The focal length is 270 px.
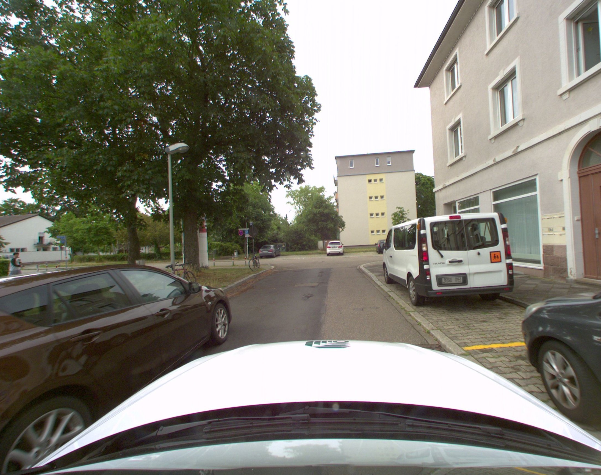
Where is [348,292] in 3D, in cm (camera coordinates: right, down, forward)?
(147, 164, 800)

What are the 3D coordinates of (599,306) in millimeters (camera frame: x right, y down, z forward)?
(2235, 508, 1799)

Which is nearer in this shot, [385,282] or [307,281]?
[385,282]

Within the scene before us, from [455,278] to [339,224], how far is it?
94.1ft

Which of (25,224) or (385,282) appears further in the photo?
(25,224)

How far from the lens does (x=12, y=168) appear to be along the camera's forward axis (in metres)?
12.7

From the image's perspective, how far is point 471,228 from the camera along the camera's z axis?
618 centimetres

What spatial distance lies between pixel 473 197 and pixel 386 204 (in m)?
32.7

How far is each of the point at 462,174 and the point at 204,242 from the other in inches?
568

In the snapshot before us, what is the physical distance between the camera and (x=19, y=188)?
11649mm

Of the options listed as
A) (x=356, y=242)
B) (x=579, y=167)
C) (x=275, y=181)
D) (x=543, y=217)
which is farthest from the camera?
(x=356, y=242)

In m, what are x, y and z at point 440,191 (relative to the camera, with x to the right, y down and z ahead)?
(7.40, -2.40, 13.42)

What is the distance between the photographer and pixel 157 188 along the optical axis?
31.9 feet

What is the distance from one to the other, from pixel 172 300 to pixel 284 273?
10740 millimetres

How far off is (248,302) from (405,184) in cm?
4005

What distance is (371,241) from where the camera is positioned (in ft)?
140

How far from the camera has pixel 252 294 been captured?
8.78m

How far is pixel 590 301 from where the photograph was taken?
1865 mm

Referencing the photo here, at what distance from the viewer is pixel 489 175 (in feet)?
30.2

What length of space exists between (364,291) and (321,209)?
25296mm

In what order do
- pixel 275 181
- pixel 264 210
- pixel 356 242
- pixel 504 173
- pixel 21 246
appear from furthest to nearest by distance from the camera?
pixel 21 246, pixel 356 242, pixel 264 210, pixel 275 181, pixel 504 173

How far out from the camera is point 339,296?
24.6 ft

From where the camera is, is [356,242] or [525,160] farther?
[356,242]
